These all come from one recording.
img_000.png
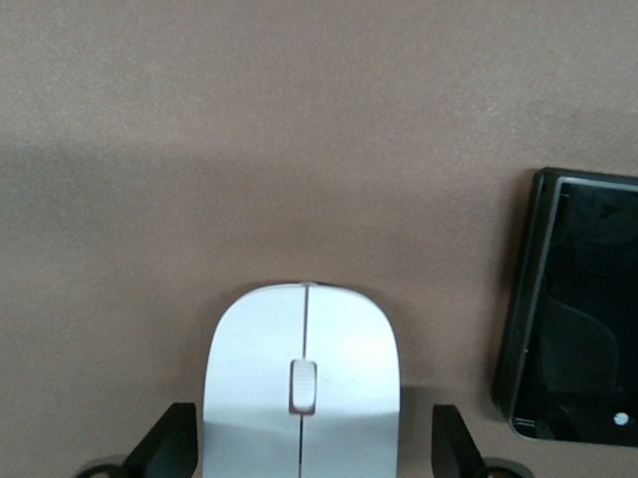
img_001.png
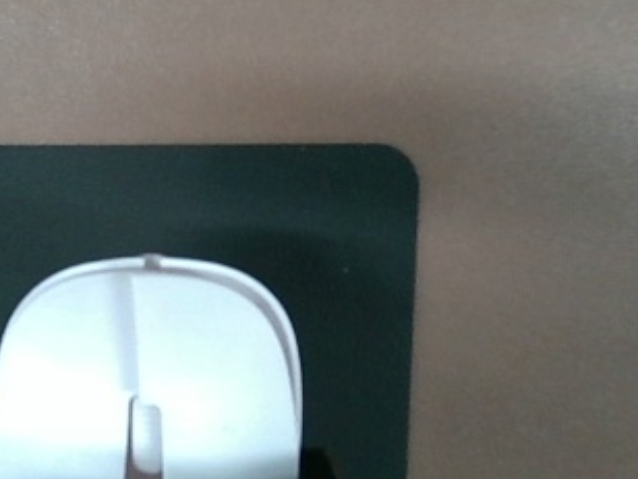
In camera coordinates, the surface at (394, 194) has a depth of 8.3 in.
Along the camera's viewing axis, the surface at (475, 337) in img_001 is 8.8 in out.
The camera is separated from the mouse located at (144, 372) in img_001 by 5.4 in.
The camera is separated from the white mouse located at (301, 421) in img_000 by 5.3 in.
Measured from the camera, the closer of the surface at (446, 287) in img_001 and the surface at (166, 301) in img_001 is the surface at (166, 301) in img_001.
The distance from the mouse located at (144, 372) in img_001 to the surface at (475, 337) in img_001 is 4.3 in.
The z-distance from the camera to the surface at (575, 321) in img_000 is 5.4 in.
